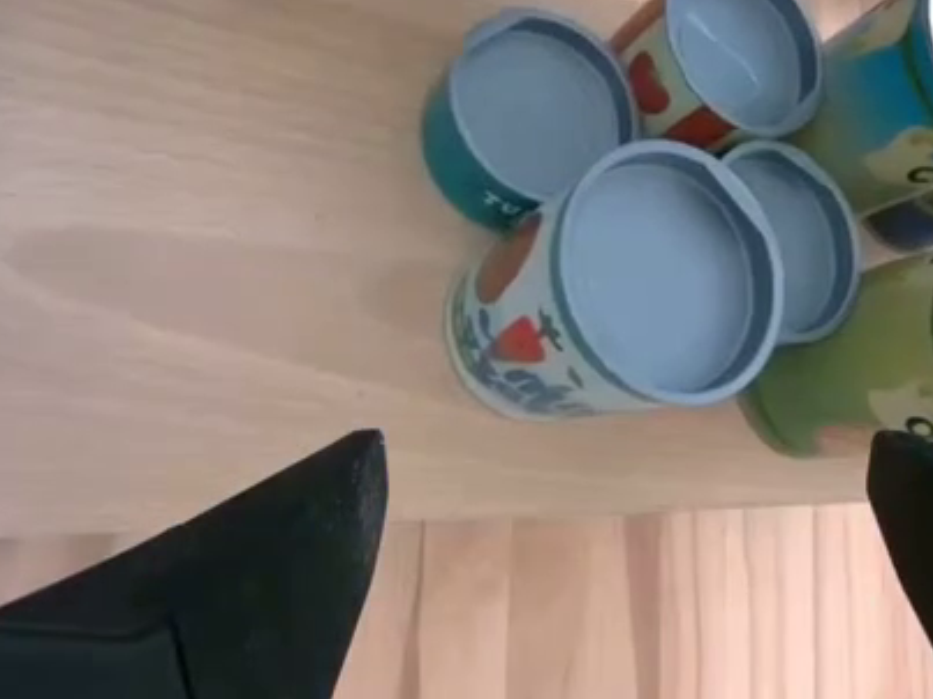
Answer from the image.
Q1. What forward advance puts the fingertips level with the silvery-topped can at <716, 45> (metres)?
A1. About 0.159 m

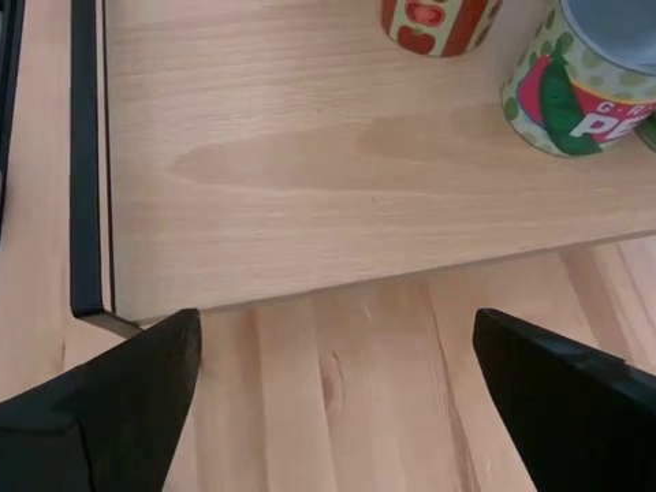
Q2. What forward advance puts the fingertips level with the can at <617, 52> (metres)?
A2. About 0.092 m

